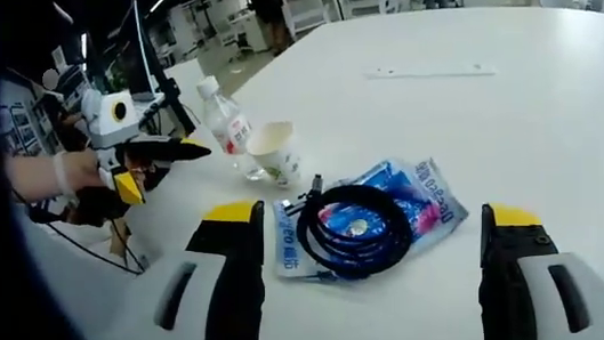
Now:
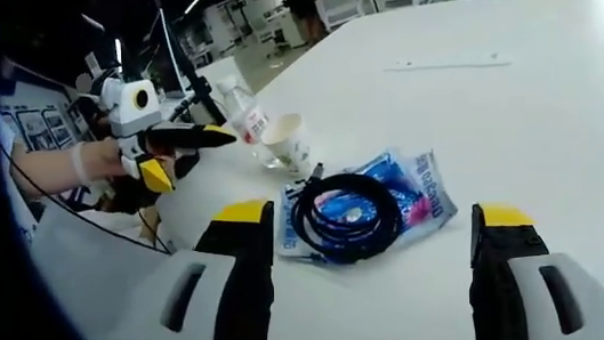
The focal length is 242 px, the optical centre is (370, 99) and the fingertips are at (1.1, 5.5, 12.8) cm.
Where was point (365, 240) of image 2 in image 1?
[377, 254]
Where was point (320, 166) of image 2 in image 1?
[318, 177]
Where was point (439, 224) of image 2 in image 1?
[449, 229]
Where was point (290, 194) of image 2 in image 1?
[290, 210]
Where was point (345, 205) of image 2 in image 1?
[348, 218]
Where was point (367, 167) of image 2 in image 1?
[365, 177]
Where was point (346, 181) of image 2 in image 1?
[348, 193]
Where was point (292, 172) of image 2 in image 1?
[281, 185]
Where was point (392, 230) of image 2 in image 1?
[402, 241]
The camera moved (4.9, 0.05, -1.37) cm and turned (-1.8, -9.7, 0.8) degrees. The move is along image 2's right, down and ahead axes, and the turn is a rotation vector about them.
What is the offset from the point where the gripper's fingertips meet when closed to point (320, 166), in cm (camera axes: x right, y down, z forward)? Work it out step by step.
In image 1: (318, 177)
Lens distortion: small
Without the rotation = (318, 177) rotated by (1.8, 9.7, -0.8) degrees = (361, 168)
Shift in x = 361 − 320 = 41 px
Pixels from centre = 361 − 370 = -9 px
Depth = (focal length × move right − pixels from centre × move ahead) / shift = (242 × 4.9 − (-9) × (-1.37)) / 41 = (1185.8 − 12.33) / 41 = 1173.47 / 41 = 28.6 cm
Right of the camera ≈ -6.2 cm
Down from the camera ≈ 8.2 cm
Offset = (right, down, depth) − fingertips = (-6.2, 8.2, 28.6) − (1.1, 5.5, 12.8) = (-7.3, 2.7, 15.8) cm
Between the fingers? no
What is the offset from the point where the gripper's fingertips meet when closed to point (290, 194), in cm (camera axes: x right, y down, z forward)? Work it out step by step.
In image 1: (290, 210)
Lens distortion: large, but it has little effect on this depth
Without the rotation = (290, 210) rotated by (1.8, 9.7, -0.8) degrees = (336, 198)
Shift in x = 336 − 290 = 46 px
Pixels from centre = 336 − 370 = -34 px
Depth = (focal length × move right − pixels from centre × move ahead) / shift = (242 × 4.9 − (-34) × (-1.37)) / 46 = (1185.8 − 46.58) / 46 = 1139.22 / 46 = 24.8 cm
Right of the camera ≈ -9.0 cm
Down from the camera ≈ 10.8 cm
Offset = (right, down, depth) − fingertips = (-9.0, 10.8, 24.8) − (1.1, 5.5, 12.8) = (-10.1, 5.3, 12.0) cm
Between the fingers? no
